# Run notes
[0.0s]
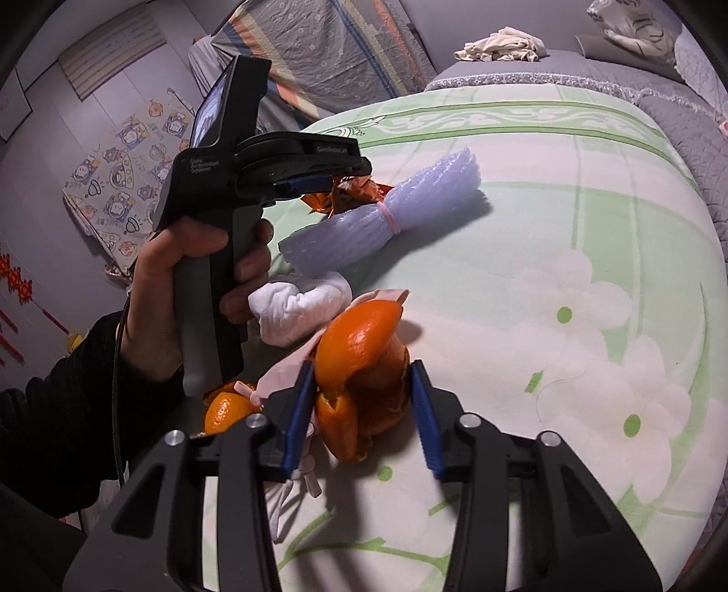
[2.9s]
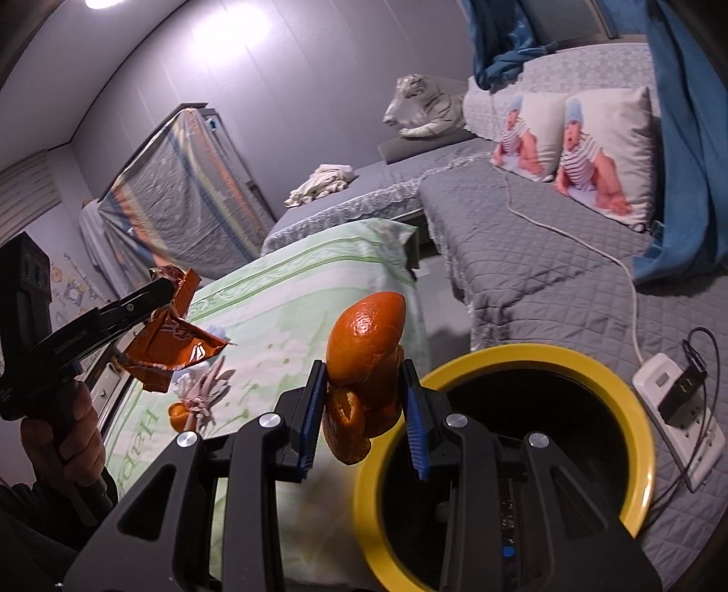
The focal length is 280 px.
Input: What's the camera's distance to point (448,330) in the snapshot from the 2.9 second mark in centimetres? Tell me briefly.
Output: Maybe 104.6 cm.
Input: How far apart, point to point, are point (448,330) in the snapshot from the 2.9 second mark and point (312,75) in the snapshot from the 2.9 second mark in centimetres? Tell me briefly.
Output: It comes to 211.5 cm.
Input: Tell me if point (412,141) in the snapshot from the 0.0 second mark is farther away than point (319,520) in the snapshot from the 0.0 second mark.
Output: yes
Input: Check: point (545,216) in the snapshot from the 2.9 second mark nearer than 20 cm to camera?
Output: no
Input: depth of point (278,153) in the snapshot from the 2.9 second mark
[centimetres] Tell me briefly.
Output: Roughly 205.7 cm from the viewpoint.
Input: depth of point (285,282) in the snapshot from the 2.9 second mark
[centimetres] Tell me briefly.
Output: Looks like 56.1 cm.
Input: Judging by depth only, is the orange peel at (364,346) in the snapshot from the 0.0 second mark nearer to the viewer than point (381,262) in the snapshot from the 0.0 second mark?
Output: yes
